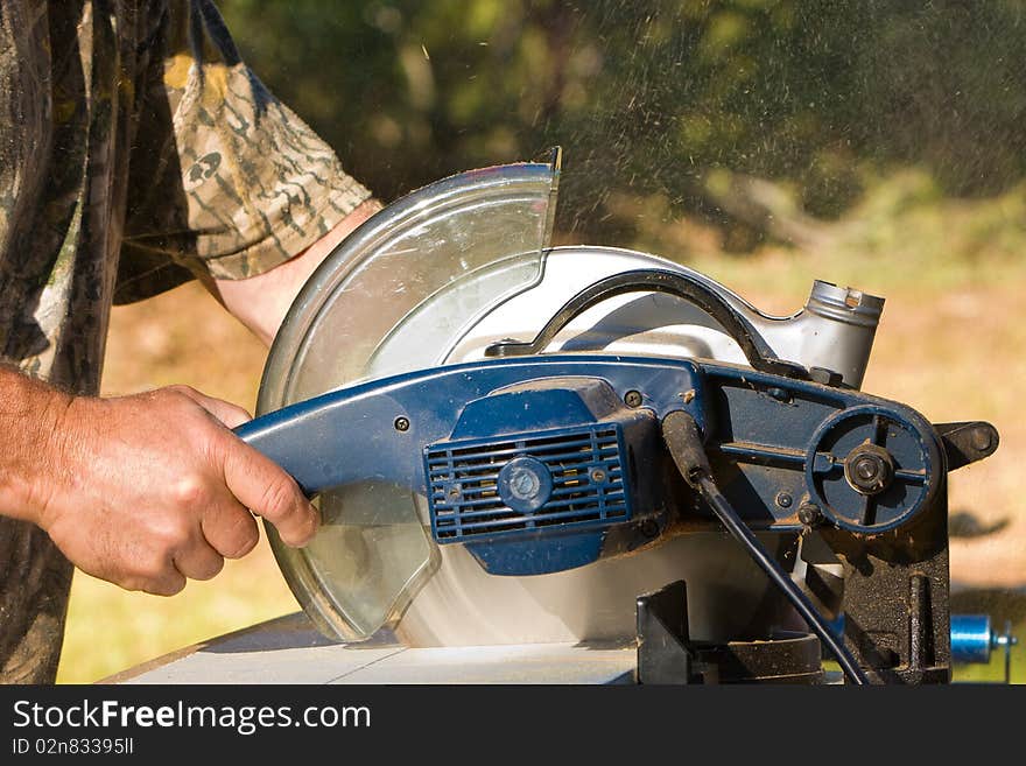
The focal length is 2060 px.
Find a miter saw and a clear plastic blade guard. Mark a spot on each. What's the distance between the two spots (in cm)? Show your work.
Miter saw: pixel (599, 454), depth ~ 104.6 cm
Clear plastic blade guard: pixel (351, 342), depth ~ 123.6 cm
Gap across the image ~ 15.4 cm
Depth gap = 123.6 - 104.6 = 19.0 cm
Distance = sqrt(gap across the image**2 + depth gap**2) = sqrt(15.4**2 + 19.0**2) = 24.5 cm
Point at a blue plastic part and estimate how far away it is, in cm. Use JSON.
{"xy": [588, 389], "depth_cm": 106.0}
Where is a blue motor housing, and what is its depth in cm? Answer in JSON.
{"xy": [546, 476], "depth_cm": 104.6}
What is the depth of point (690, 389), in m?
1.077
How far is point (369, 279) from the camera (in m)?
1.238
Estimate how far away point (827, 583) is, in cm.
118.0
